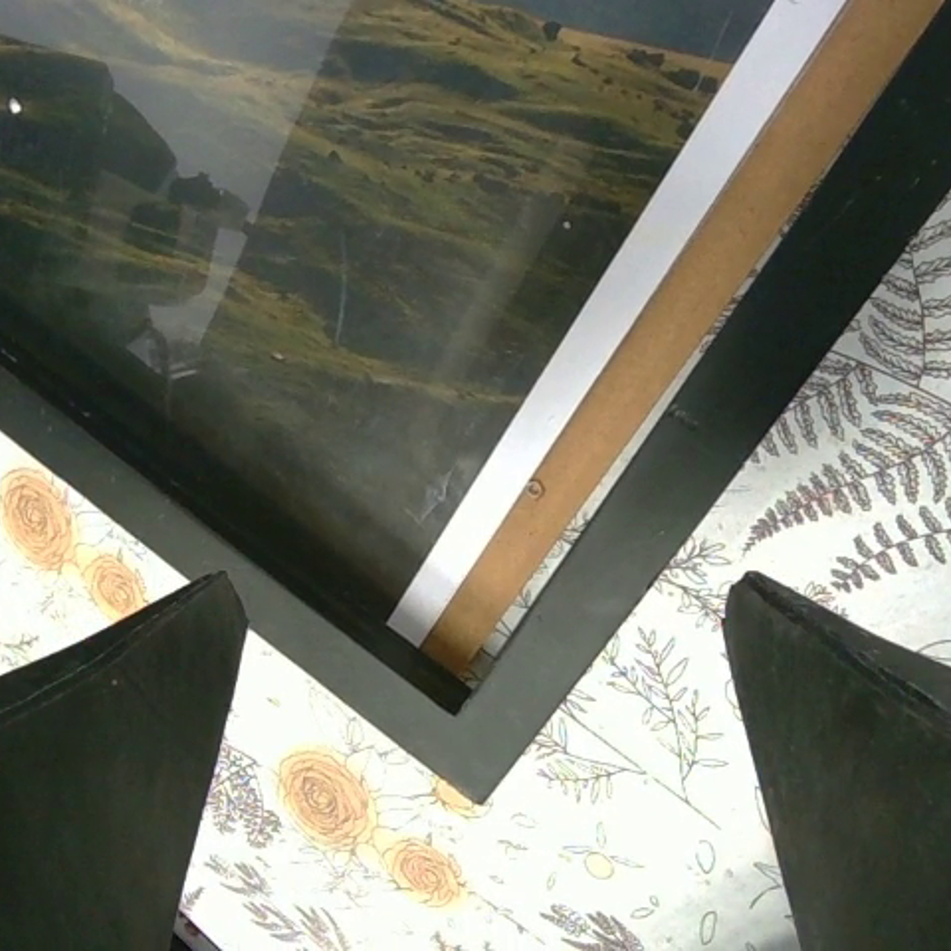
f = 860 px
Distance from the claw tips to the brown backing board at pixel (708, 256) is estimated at 92 millimetres.
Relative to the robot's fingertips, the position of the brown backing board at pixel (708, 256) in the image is higher.
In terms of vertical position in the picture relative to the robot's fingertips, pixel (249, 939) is further down.
